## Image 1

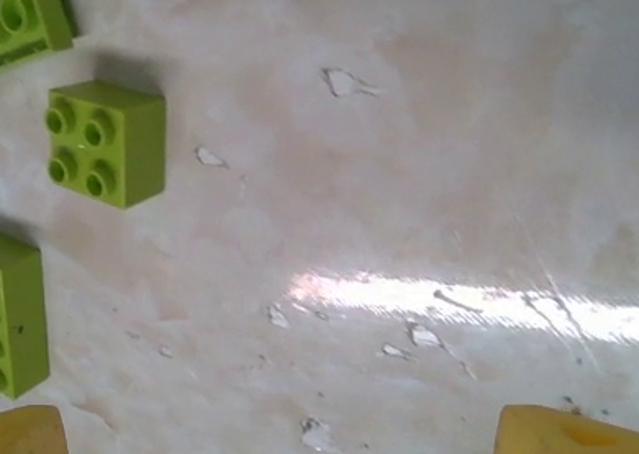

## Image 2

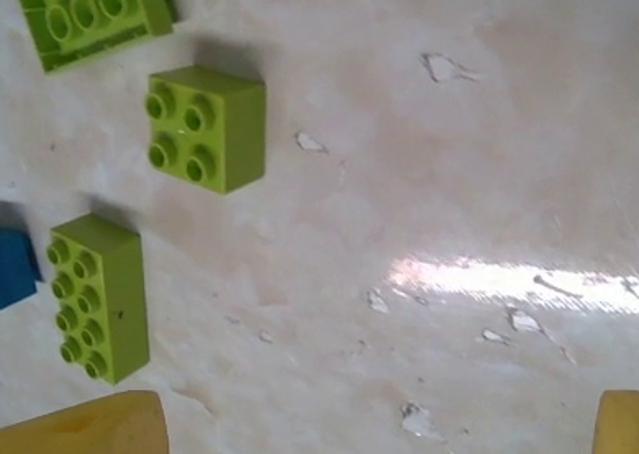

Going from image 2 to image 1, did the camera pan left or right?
right

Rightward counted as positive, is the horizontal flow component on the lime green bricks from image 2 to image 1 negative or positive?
negative

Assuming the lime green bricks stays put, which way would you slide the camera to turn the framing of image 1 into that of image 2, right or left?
left

